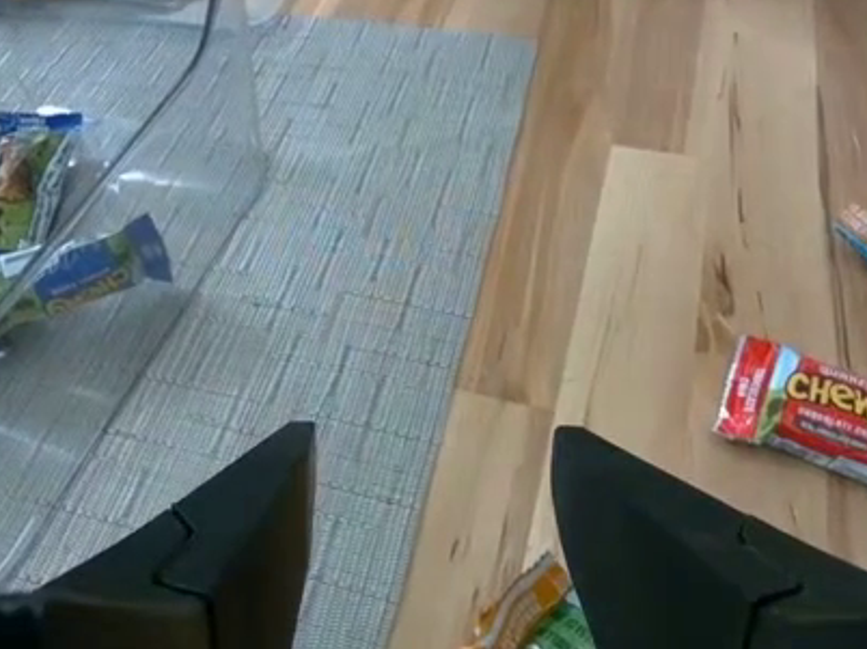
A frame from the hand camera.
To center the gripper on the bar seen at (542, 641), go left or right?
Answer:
Easy: right.
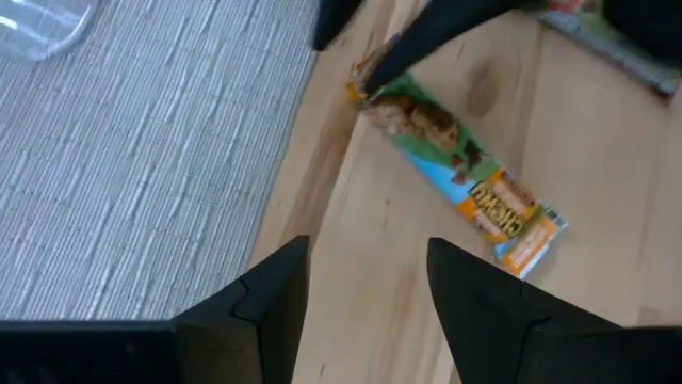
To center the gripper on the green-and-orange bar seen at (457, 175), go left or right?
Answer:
Easy: right.
